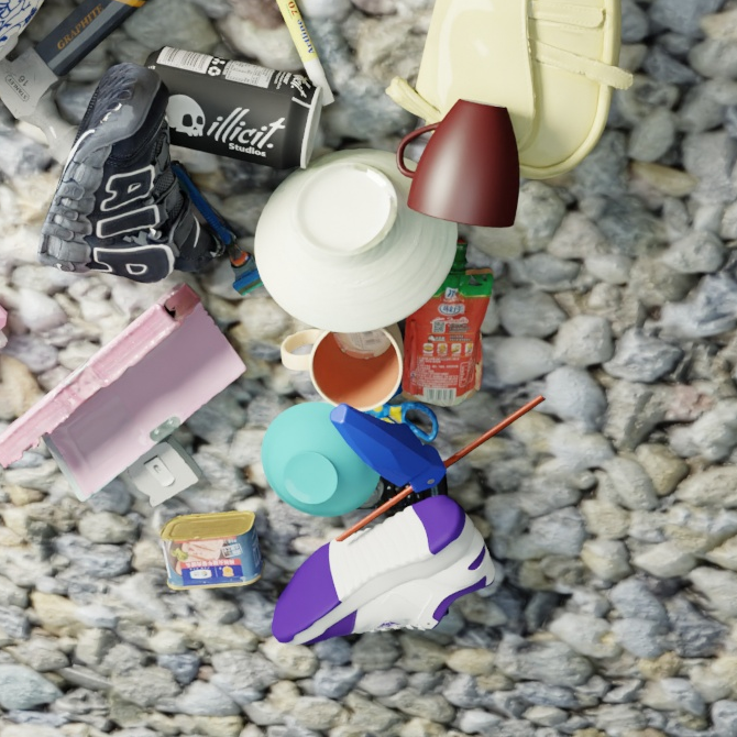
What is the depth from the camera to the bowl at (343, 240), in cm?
84.8
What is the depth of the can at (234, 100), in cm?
85.9
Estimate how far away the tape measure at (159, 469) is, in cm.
101.9
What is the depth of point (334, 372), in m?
0.87
